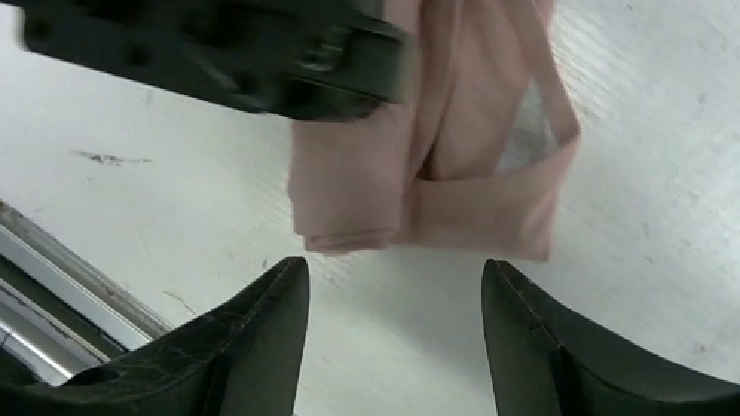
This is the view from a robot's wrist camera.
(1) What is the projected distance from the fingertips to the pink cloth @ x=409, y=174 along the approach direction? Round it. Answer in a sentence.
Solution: The approach-axis offset between the TCP and the pink cloth @ x=409, y=174 is 4 cm.
